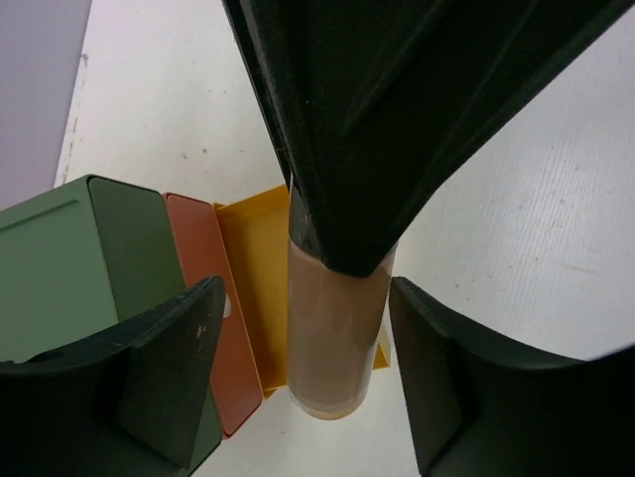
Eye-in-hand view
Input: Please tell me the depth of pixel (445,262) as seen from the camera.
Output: The distance between the lens and pixel (445,262) is 378 millimeters.
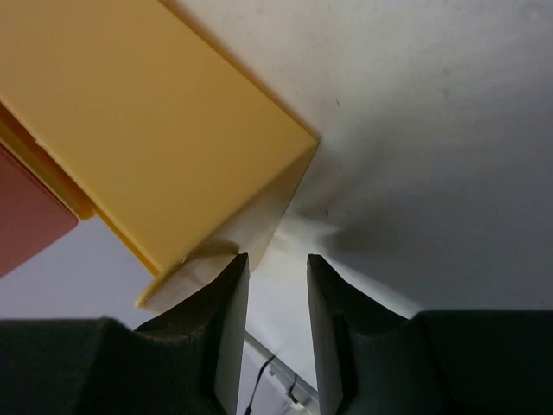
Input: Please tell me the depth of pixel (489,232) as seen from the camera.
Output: The distance between the lens and pixel (489,232) is 79 millimeters.
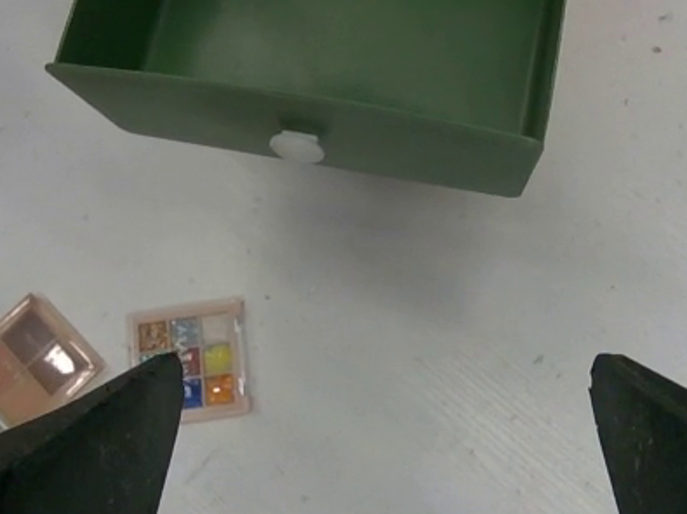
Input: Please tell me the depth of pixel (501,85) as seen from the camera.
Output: The distance between the lens and pixel (501,85) is 295 millimeters.
